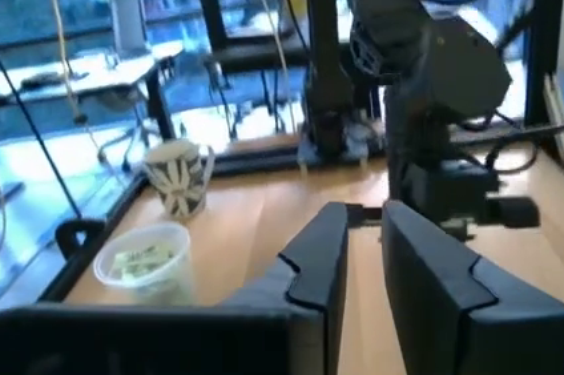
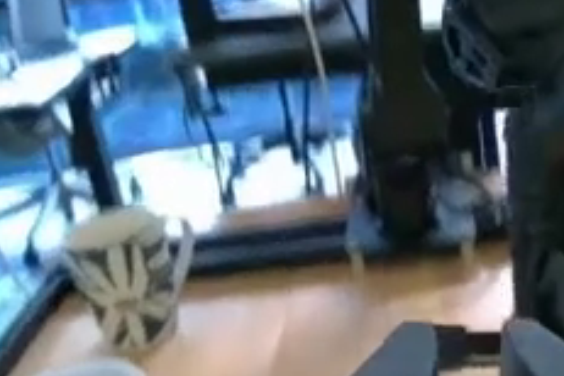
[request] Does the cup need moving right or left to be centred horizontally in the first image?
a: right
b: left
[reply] a
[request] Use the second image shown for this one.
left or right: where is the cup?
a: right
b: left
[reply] b
